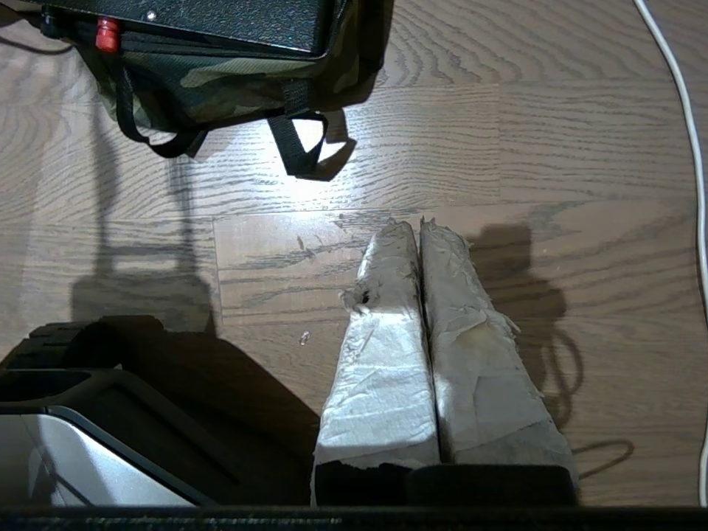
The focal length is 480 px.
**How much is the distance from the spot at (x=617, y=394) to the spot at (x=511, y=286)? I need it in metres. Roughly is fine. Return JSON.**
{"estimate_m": 0.18}

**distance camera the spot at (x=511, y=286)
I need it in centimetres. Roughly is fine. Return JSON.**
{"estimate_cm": 53}

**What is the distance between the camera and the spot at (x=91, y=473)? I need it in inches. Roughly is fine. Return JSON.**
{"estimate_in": 13}

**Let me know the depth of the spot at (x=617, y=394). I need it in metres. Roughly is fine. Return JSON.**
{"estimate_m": 0.54}

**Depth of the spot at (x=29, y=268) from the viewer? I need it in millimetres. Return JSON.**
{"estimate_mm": 572}

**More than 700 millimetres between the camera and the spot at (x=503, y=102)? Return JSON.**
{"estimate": false}

